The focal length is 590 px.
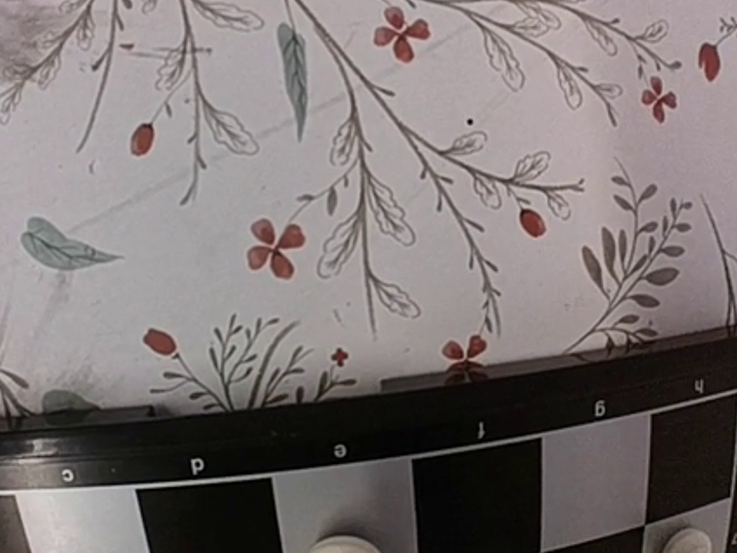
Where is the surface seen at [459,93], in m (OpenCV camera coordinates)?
(0.023, -0.046, 0.143)

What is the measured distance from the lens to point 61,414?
5.19 inches

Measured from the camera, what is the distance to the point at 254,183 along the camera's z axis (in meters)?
0.137

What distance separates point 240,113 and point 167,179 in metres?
0.024

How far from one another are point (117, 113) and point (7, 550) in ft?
0.368

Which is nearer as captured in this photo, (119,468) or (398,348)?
(119,468)

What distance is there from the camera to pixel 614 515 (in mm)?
136

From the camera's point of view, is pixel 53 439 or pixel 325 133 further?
pixel 325 133

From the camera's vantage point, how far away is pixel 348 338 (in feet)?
0.465

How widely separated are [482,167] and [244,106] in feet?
0.197

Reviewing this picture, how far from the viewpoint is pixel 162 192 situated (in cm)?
13.4

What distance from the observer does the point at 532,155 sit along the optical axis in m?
0.146

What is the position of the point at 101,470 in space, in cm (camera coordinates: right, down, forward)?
(-6.0, 4.3, 11.9)

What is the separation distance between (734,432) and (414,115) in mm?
122

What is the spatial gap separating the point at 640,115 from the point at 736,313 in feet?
0.217

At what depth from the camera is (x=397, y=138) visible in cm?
14.2

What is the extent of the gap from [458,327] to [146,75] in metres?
0.099

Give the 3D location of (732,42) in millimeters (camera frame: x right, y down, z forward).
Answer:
(116, -75, 155)

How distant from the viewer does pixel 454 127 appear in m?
0.143

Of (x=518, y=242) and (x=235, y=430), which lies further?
(x=518, y=242)

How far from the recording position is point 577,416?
13.3 centimetres
